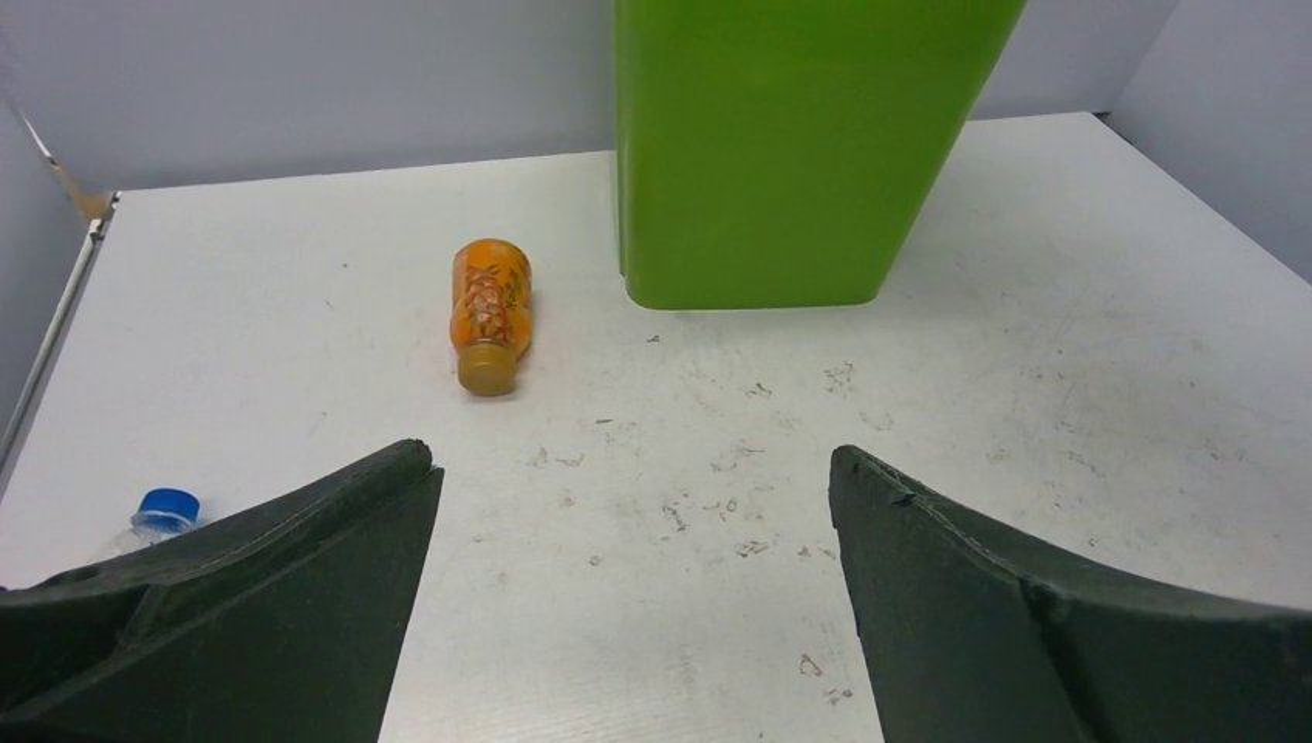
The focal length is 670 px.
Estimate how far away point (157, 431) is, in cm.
46.5
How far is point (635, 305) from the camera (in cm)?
57.3
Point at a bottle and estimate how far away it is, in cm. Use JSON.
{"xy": [489, 271], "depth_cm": 49.8}
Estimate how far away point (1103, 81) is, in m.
0.830
